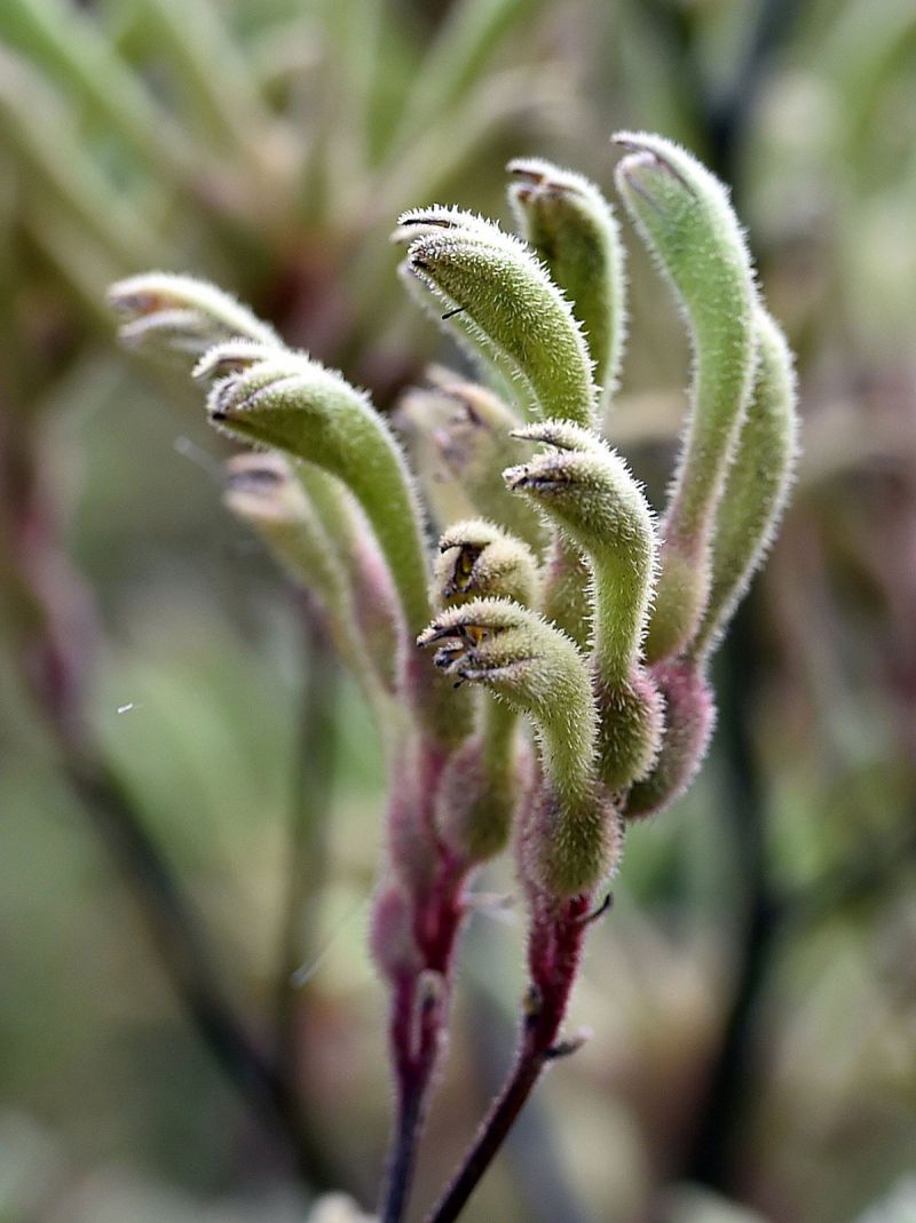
So how long's the green flower bud seen at x=718, y=350 in cm? Return JSON. Answer: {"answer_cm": 3.9}
Figure out the length of the split flower tip seen at x=181, y=314. [cm] Return JSON. Answer: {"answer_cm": 1.5}
depth from camera for the split flower tip seen at x=181, y=314
[cm] Return JSON. Answer: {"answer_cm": 19.4}
the split flower tip seen at x=181, y=314, width
[cm] Return JSON. Answer: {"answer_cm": 0.6}
